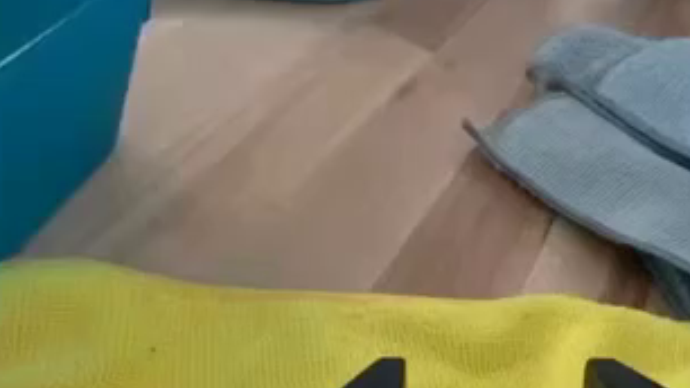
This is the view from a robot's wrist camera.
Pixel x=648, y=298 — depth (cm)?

26.5 cm

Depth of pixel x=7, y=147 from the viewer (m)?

0.191 m

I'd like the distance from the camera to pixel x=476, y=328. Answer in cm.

22.8 cm

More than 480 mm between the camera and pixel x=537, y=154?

no

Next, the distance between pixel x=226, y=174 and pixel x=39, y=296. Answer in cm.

9.2 cm

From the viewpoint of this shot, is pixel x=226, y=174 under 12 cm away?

no

